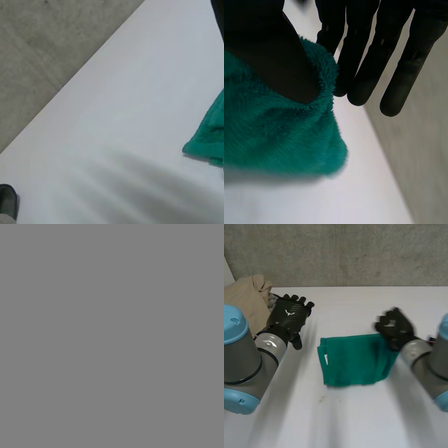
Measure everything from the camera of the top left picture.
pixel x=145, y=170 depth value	32 centimetres
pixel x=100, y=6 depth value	71 centimetres
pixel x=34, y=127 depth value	61 centimetres
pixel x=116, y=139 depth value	39 centimetres
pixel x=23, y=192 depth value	44 centimetres
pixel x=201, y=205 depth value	25 centimetres
